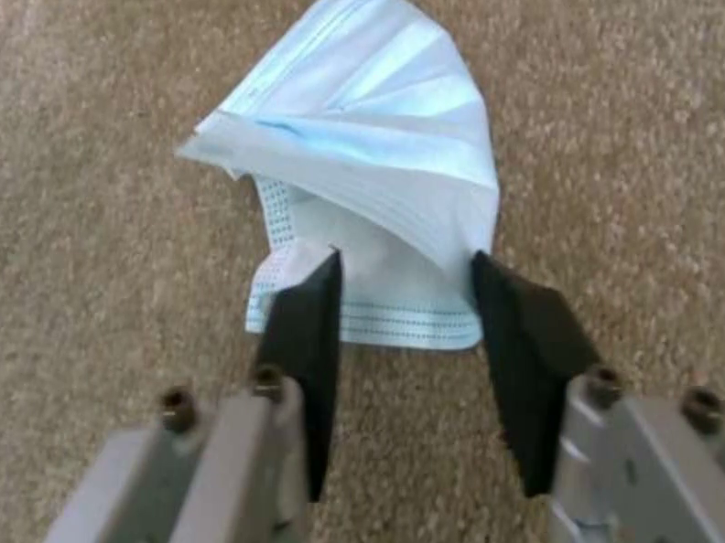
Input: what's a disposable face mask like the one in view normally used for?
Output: It covers the nose and mouth to limit the spread of germs and droplets.
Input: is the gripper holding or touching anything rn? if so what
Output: Not clearly holding anything; the fingers are open around the mask's lower edge
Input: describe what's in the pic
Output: A folded light blue and white disposable face mask lies on a speckled brown surface, with two black-tipped gripper fingers reaching in from the bottom.
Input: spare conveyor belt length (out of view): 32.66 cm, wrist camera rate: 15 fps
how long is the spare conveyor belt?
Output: 32.66 cm
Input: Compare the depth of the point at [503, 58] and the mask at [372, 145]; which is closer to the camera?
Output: I'd say the mask at [372, 145].
